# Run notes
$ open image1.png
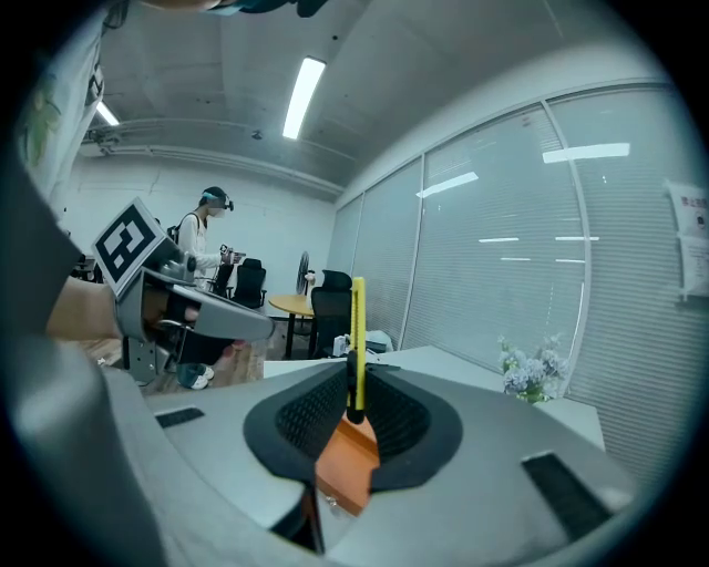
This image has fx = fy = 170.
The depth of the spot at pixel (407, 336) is 1.27 meters.
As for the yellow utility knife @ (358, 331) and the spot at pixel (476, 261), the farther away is the spot at pixel (476, 261).
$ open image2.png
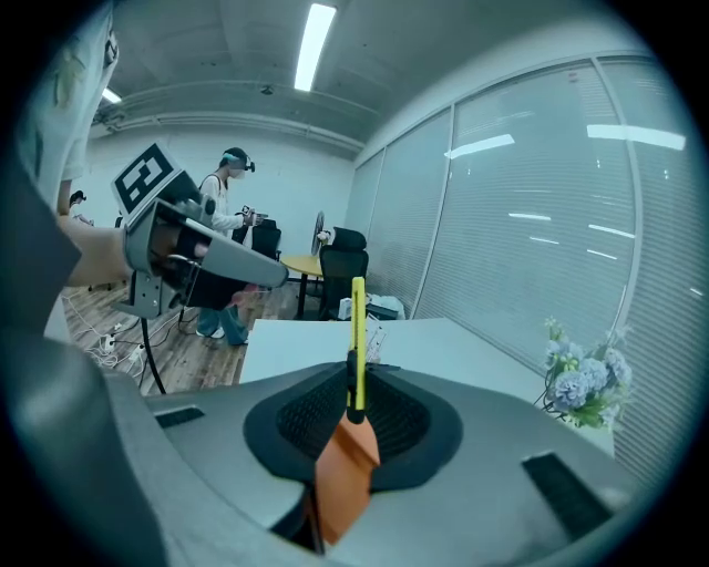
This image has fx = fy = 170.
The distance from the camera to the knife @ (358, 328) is 0.12 meters.
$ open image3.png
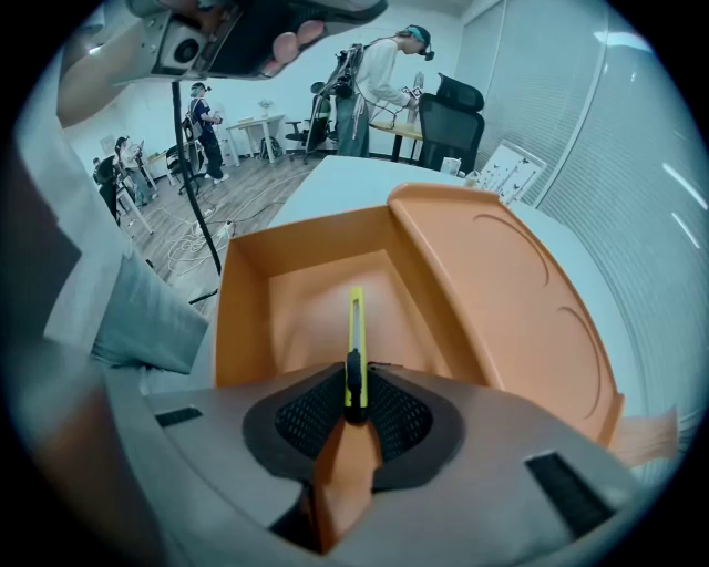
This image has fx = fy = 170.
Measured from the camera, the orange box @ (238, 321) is 0.09 meters away.
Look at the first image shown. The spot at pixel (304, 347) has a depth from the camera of 2.22 meters.
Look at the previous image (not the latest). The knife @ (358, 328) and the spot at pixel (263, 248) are 3.02 meters apart.
